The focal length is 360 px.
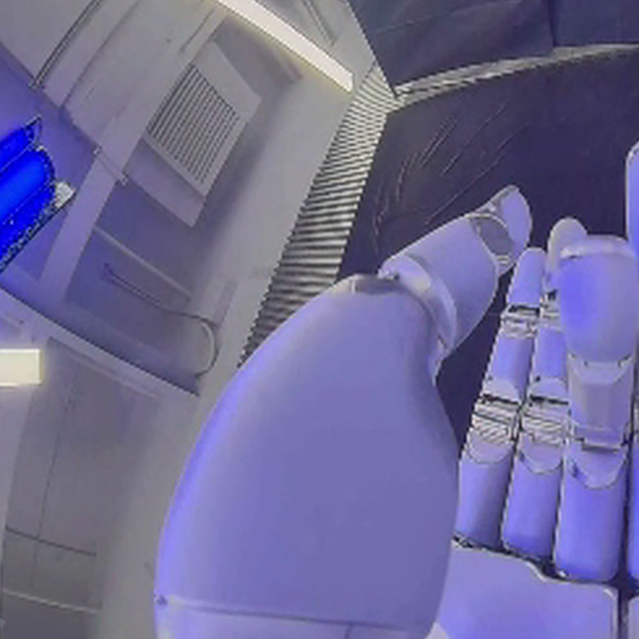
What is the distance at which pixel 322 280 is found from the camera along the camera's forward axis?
1.144 m

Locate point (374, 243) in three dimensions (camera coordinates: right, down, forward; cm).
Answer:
(15.8, -18.1, 104.1)

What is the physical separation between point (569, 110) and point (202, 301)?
4.956 ft

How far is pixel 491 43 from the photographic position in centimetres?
95.4

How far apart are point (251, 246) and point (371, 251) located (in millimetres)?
764

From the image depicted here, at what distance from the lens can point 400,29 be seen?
1.086m

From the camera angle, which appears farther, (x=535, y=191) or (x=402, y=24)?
(x=402, y=24)

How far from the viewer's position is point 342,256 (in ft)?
3.638

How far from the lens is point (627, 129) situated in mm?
620

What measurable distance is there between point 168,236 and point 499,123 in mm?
1366

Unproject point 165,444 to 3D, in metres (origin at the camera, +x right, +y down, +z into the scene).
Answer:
(-0.660, 0.398, 1.424)

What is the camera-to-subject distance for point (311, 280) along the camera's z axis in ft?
3.844

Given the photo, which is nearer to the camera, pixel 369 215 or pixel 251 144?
pixel 369 215

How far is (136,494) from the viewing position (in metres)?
1.356

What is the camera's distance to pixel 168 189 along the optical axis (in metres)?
1.542

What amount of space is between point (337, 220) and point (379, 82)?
0.621 m

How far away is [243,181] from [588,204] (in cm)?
147.0

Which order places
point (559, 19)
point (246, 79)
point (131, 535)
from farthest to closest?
point (246, 79)
point (131, 535)
point (559, 19)

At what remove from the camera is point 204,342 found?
1.534 metres

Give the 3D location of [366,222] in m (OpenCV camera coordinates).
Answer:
(0.141, -0.242, 1.095)

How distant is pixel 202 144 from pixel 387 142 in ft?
2.954

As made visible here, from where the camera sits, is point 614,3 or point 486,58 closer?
point 614,3

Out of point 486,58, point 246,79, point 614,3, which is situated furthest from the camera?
point 246,79
